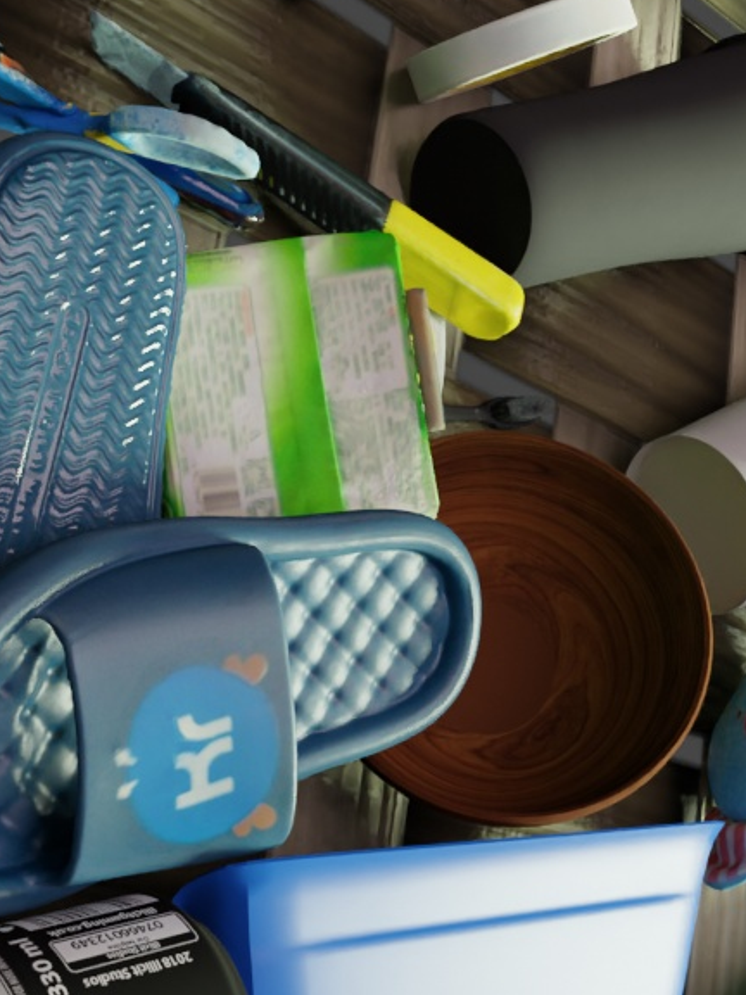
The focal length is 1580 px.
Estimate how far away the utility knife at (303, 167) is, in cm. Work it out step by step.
Opposite edges: (93, 38), (519, 325)
Actual span across the line of sight ~ 18.9 cm
Span in pixels = sqrt((519 - 93)**2 + (325 - 38)**2) = 514 px
Distance = focal length * actual span / span in pixels = 1580 * 18.9 / 514 = 58.1 cm
